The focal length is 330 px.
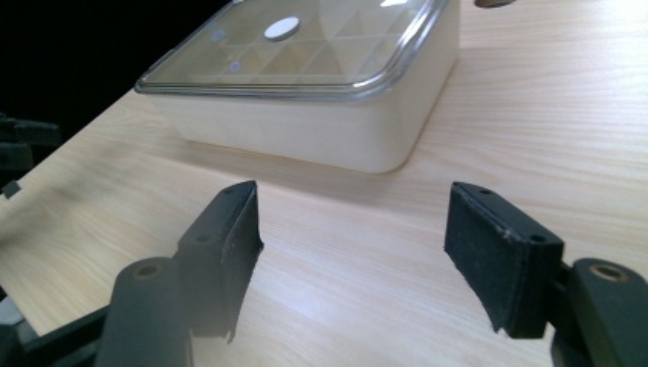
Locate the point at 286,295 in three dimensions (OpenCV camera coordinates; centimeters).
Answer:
(-2.4, 7.4, 21.7)

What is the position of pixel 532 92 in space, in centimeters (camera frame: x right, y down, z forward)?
(17.0, -7.3, 26.8)

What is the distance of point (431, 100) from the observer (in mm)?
277

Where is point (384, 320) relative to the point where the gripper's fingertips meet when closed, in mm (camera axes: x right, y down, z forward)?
(26, 71, 75)

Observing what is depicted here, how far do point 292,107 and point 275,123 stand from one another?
31 mm

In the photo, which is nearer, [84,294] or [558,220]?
[558,220]

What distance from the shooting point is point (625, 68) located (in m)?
0.253

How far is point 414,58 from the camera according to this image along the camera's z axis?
0.218 meters

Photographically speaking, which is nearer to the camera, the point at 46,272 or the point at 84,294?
the point at 84,294

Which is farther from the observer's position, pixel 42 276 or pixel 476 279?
pixel 42 276

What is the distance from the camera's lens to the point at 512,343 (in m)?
0.161

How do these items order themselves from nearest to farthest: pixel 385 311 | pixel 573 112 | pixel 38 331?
pixel 385 311
pixel 573 112
pixel 38 331

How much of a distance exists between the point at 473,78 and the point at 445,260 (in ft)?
0.613

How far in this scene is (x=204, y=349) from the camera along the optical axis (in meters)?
0.211

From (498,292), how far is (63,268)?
378mm

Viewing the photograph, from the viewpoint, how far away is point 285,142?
11.02 inches

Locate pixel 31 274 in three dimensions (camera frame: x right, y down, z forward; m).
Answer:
(-0.289, 0.090, 0.326)

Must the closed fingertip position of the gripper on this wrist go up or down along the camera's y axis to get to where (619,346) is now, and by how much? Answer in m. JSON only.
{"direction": "down", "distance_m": 0.017}

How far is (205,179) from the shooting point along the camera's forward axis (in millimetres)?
331

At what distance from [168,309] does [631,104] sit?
0.307 metres

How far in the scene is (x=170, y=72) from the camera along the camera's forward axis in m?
0.375

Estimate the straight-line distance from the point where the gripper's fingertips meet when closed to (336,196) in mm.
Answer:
148

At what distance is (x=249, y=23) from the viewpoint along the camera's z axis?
433mm

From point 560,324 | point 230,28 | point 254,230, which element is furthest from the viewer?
point 230,28

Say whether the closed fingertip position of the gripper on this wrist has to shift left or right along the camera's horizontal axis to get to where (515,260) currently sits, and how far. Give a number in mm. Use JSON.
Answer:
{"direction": "right", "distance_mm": 32}

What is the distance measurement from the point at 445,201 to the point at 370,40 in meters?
0.174

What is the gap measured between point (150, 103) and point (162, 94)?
9.26 inches
